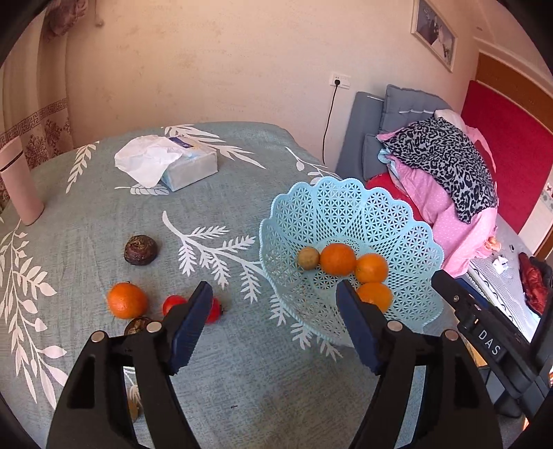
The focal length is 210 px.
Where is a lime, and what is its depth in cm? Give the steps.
Pixel: (308, 257)
Edge pixels: (308, 246), (308, 270)
Size in pixels = 270 - 246 = 24 px
Real size ≈ 2.6 cm
Distance = focal length · real size / size in pixels = 210 · 2.6 / 24 = 22.8 cm
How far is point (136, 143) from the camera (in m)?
0.272
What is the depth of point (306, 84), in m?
1.029
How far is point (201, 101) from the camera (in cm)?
86.5
